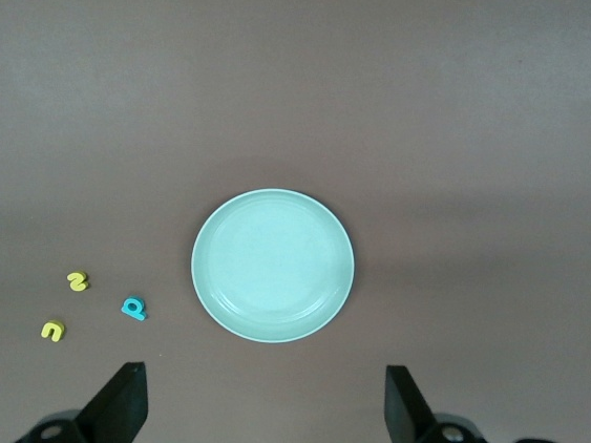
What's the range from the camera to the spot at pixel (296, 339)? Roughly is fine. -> Approximately 0.52m.
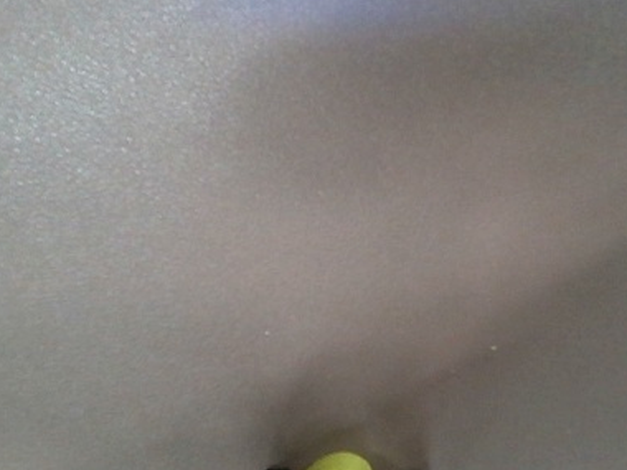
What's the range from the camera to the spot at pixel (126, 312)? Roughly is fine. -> Approximately 0.15m.
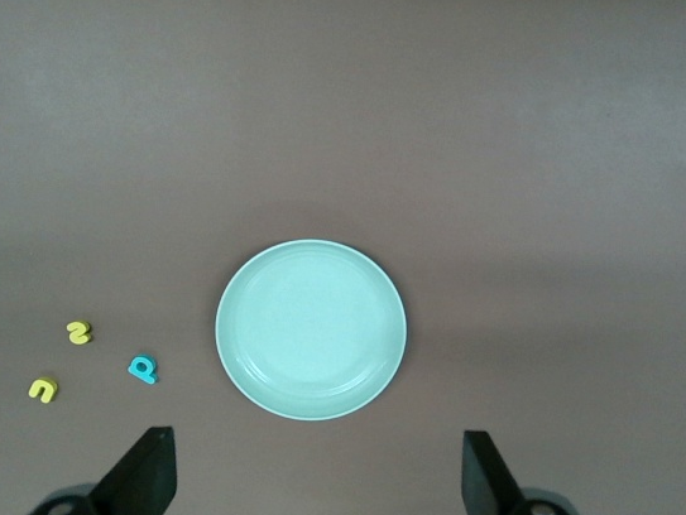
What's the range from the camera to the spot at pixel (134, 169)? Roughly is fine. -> Approximately 0.50m.
